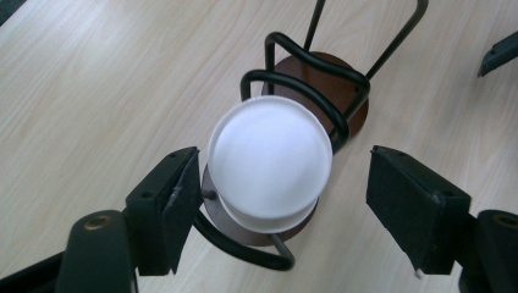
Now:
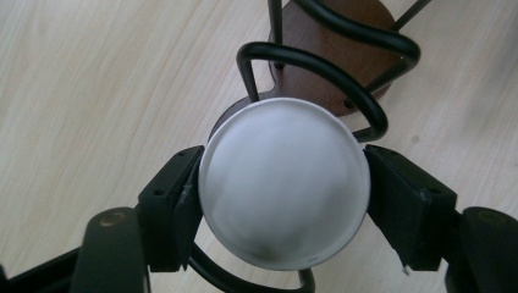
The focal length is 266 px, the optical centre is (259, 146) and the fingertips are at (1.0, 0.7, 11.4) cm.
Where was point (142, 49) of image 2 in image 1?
[157, 90]
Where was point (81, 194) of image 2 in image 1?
[79, 211]
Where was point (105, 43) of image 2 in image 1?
[126, 83]
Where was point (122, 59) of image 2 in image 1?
[139, 96]
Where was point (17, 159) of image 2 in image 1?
[25, 176]
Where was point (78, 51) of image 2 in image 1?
[102, 89]
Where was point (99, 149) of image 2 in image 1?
[105, 170]
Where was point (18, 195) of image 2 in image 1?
[17, 211]
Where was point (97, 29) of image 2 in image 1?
[121, 73]
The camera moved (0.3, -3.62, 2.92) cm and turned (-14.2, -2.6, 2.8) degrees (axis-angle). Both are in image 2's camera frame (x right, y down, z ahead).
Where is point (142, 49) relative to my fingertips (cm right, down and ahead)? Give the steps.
Match in image 1: (157, 90)
Lens distortion: small
Without the rotation = (157, 90) rotated by (14.2, 2.6, -2.8) degrees = (158, 23)
Disparity in y = 23 - 49 = -26 px
Pixels from centre = 23 - 146 = -123 px
Depth = (focal length · move down - pixels from centre · move ahead) / disparity = (266 · (-3.62) - (-123) · 2.92) / (-26) = (-962.92 - (-359.16)) / (-26) = -603.76 / (-26) = 23.2 cm
Right of the camera ≈ -10.3 cm
Down from the camera ≈ -8.6 cm
Offset = (right, down, depth) - fingertips = (-10.3, -8.6, 23.2) - (1.0, 0.7, 11.4) = (-11.3, -9.3, 11.8) cm
Between the fingers? no
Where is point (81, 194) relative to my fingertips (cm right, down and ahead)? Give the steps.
Match in image 1: (79, 211)
Lens distortion: small
Without the rotation = (79, 211) rotated by (14.2, 2.6, -2.8) degrees = (103, 151)
Disparity in y = 151 - 194 = -43 px
Pixels from centre = 151 - 146 = 5 px
Depth = (focal length · move down - pixels from centre · move ahead) / disparity = (266 · (-3.62) - 5 · 2.92) / (-43) = (-962.92 - 14.6) / (-43) = -977.52 / (-43) = 22.7 cm
Right of the camera ≈ -15.4 cm
Down from the camera ≈ 4.1 cm
Offset = (right, down, depth) - fingertips = (-15.4, 4.1, 22.7) - (1.0, 0.7, 11.4) = (-16.4, 3.4, 11.3) cm
Between the fingers? no
